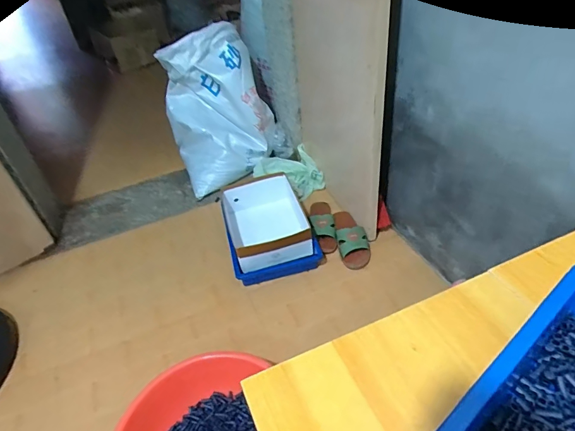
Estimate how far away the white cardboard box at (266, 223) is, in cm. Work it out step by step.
Edges: (254, 180), (280, 264)
True size ≈ 26.4 cm
Apparent size = √((280 − 254)² + (264 − 180)²) = 88 px
Focal length ≈ 390 px
Distance from the camera = focal length × true size / apparent size = 390 × 26.4 / 88 = 117.0 cm
